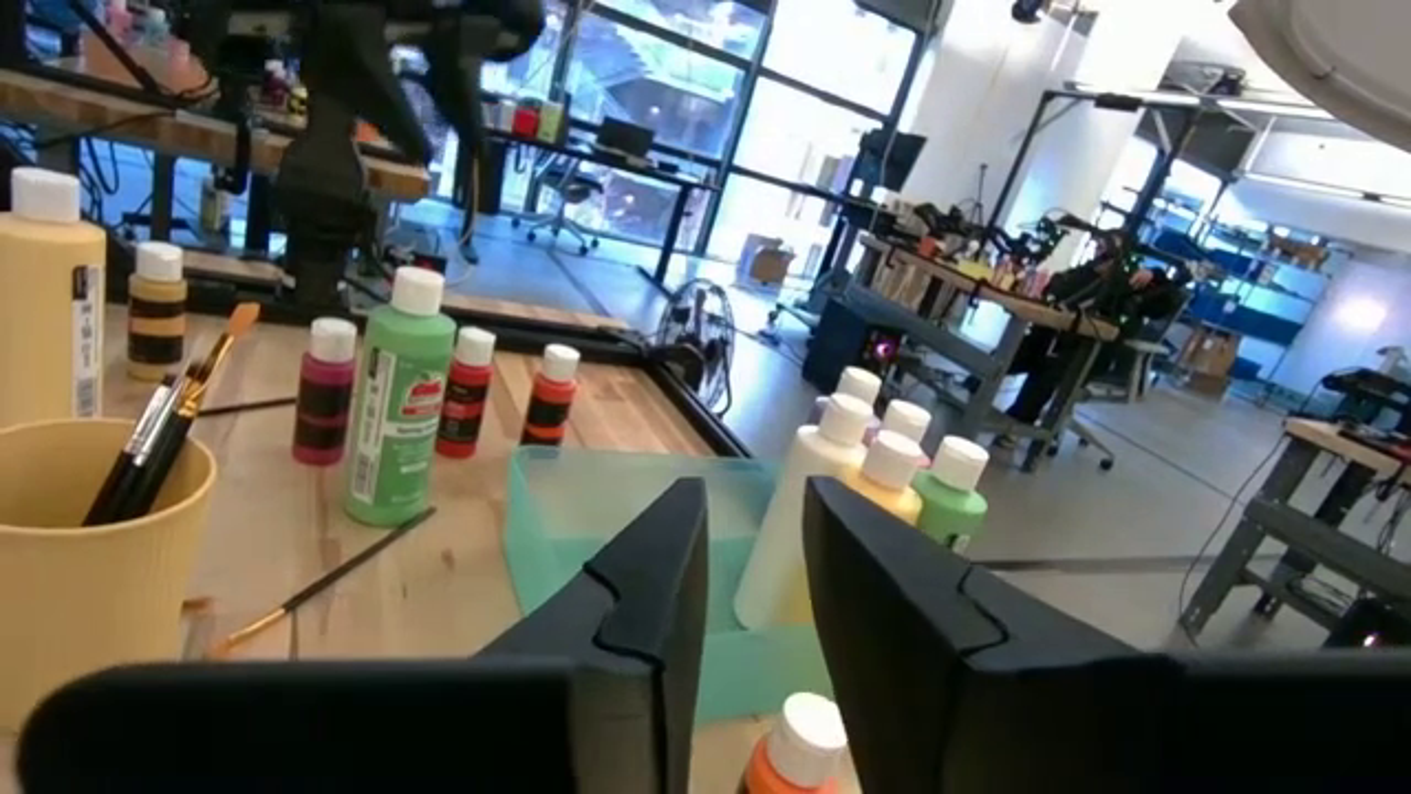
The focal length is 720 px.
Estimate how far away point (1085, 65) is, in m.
4.717
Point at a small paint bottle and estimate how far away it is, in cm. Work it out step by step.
Pixel: (468, 387)
Endpoints: (454, 457), (479, 330)
Size in the image = sqrt((479 - 454)^2 + (457 - 330)^2) = 129 px
Actual size ≈ 10.3 cm
Depth = focal length * actual size / size in the image = 720 * 10.3 / 129 = 57.5 cm
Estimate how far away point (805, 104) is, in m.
4.997
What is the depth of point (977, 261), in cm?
353.3
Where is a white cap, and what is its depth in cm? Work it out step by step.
Pixel: (805, 742)
Endpoints: (776, 726), (839, 756)
Size in the image = sqrt((839 - 776)^2 + (756 - 726)^2) = 70 px
Actual size ≈ 2.5 cm
Depth = focal length * actual size / size in the image = 720 * 2.5 / 70 = 25.7 cm
